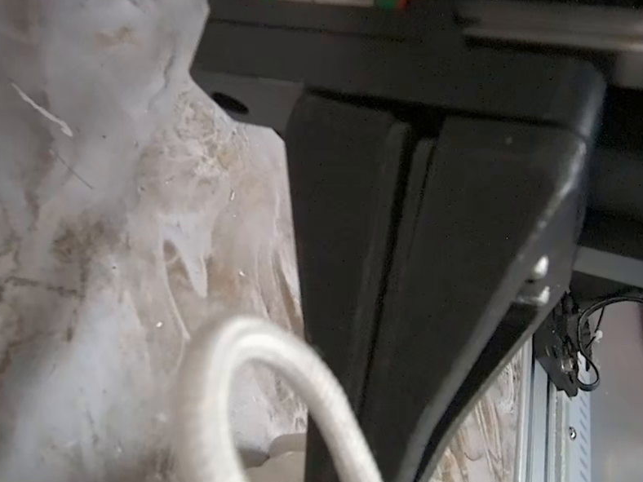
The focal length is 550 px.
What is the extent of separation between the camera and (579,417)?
444 mm

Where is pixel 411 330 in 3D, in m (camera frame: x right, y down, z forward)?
(0.013, 0.013, 0.079)

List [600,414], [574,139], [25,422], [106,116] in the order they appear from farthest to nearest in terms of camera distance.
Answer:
1. [600,414]
2. [106,116]
3. [25,422]
4. [574,139]

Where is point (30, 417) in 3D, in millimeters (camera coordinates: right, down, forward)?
(-70, 41, 134)

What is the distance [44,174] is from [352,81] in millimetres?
104

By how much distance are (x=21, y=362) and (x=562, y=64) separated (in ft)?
0.433

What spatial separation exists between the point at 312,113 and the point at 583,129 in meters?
0.041

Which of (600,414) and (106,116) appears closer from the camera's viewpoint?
(106,116)

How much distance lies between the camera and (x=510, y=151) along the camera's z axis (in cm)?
7.5

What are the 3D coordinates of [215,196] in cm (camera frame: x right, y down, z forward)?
(-3.7, -1.4, 19.9)

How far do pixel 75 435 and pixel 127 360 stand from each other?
0.078 ft

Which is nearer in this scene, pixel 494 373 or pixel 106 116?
pixel 494 373

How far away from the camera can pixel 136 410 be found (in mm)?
154

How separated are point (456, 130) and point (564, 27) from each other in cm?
2.0

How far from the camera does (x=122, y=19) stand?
0.191 meters

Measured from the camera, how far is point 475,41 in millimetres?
85

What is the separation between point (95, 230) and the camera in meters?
0.162

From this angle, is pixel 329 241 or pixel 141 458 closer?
pixel 329 241

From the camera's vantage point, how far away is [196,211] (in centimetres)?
19.1

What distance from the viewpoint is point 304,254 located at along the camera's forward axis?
0.088 metres

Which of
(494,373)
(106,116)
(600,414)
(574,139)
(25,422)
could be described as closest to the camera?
(574,139)

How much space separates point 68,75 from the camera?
17.0cm

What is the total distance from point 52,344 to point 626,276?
0.137 m
